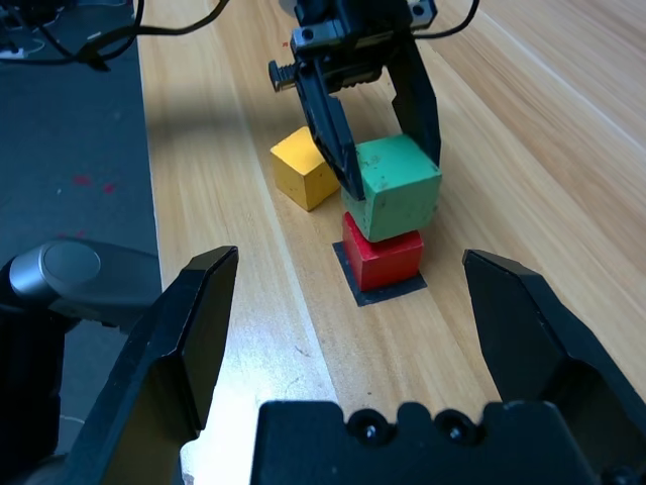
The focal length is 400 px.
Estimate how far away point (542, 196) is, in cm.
30.1
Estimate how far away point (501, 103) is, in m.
0.37
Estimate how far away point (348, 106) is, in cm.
38.2
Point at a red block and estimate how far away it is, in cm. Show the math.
Pixel: (382, 258)
Edges: (345, 251), (422, 251)
Span in pixels = 422 - 345 = 77 px
Real span ≈ 5.0 cm
Distance = focal length · real span / span in pixels = 400 · 5.0 / 77 = 26.0 cm
